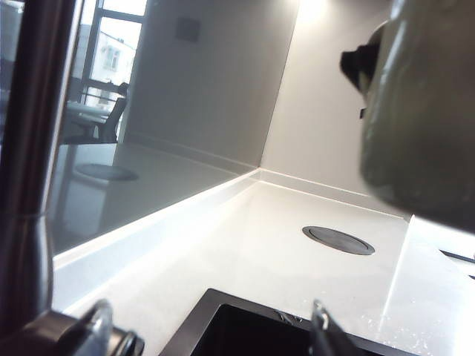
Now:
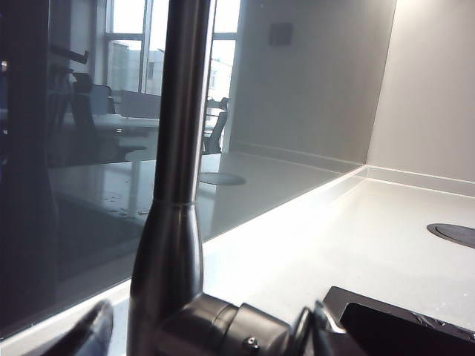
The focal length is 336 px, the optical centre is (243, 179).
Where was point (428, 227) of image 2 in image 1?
[303, 229]
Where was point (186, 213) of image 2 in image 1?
[33, 226]
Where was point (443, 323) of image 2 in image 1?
[300, 319]
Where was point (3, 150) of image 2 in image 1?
out of view
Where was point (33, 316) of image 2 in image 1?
out of view
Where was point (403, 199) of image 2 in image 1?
[288, 202]
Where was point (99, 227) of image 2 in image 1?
out of view
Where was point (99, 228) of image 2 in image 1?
out of view
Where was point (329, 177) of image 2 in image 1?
[223, 178]
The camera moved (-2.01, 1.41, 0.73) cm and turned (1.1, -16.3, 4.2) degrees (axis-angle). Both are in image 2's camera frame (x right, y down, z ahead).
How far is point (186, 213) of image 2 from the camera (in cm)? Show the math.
In image 1: (33, 226)
Lens distortion: small
With the camera's turn undone = (33, 226) rotated by (-1.1, 16.3, -4.2) degrees = (152, 237)
Shift in x = 152 - 186 = -34 px
Pixels from centre = 152 - 243 = -91 px
Depth = (focal length × move right - pixels from centre × move ahead) / shift = (336 × (-2.01) - (-91) × 0.73) / (-34) = (-675.36 - (-66.43)) / (-34) = -608.93 / (-34) = 17.9 cm
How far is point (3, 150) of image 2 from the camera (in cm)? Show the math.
In image 1: out of view, so can't triangulate
Estimated depth ≈ 18.4 cm
